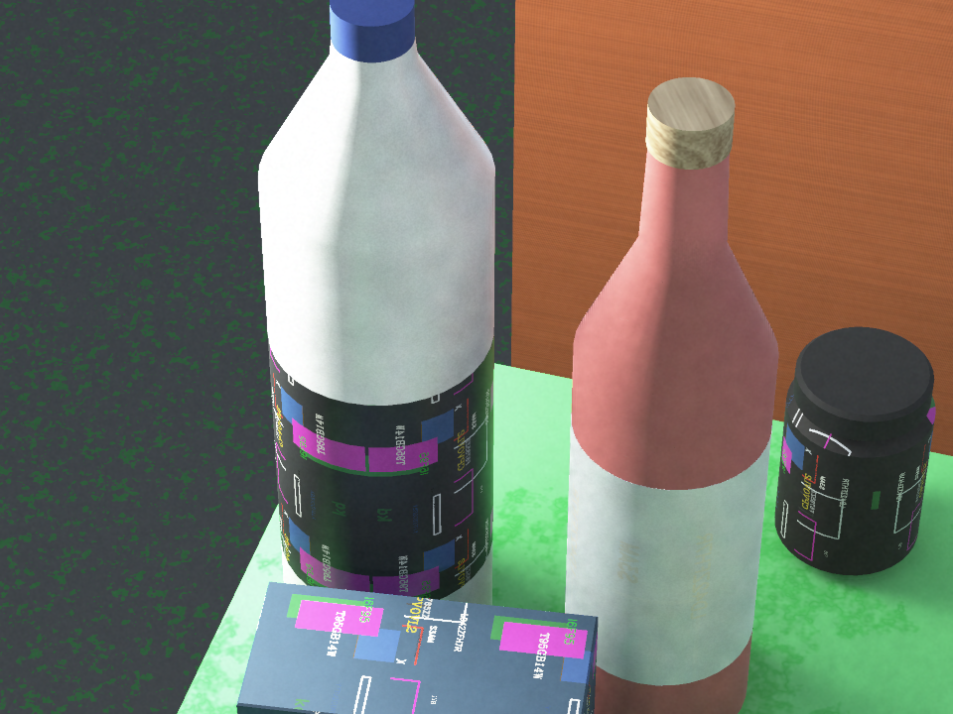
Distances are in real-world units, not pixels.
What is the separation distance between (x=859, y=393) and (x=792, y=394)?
1.38 inches

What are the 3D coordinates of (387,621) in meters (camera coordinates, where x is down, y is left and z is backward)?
(0.102, 0.034, -1.150)

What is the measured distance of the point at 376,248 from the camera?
1.075 meters

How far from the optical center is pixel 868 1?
1548 millimetres

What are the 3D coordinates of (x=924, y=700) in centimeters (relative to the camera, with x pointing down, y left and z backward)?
(14.1, -18.4, -122.4)

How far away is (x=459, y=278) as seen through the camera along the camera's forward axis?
1.100 meters

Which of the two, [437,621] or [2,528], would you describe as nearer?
[437,621]

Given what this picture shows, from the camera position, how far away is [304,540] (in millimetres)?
1198

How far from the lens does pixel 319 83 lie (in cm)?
107.3

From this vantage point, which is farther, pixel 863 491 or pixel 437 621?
pixel 863 491

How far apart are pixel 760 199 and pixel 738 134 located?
0.046 m

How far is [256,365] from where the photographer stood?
258.9cm

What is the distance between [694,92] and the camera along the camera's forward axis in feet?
3.384

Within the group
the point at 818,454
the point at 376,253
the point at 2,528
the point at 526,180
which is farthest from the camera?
the point at 2,528

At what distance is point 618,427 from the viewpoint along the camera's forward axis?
1090 mm

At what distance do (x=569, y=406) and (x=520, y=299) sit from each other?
1.358ft

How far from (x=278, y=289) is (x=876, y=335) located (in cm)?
27.3
